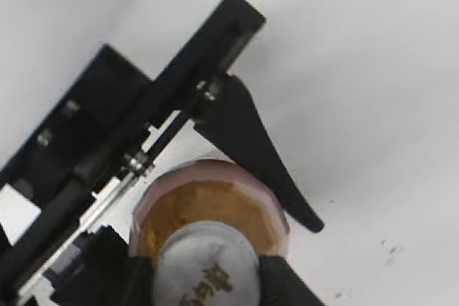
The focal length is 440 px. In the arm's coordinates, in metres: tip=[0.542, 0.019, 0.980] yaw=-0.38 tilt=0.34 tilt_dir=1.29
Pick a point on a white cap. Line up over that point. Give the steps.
White cap: pixel (205, 282)
Where the gripper would land: (207, 290)
Gap right in the image ≈ 0.000 m
Gap up in the image ≈ 0.008 m
Image right, in the arm's axes = (cos(yaw), sin(yaw)) = (cos(-0.38), sin(-0.38)) = (0.929, -0.371)
Image up, in the arm's axes = (-sin(yaw), cos(yaw)) = (0.371, 0.929)
Move = gap right × image right + gap up × image up = 0.000 × (0.929, -0.371) + 0.008 × (0.371, 0.929) = (0.003, 0.007) m
Target = tip + move = (0.542, 0.019) + (0.003, 0.007) = (0.545, 0.026) m
Distance to move = √(0.003² + 0.007²) = 0.008 m
Lined up already (within 0.02 m)? 0.008 < 0.02, so yes
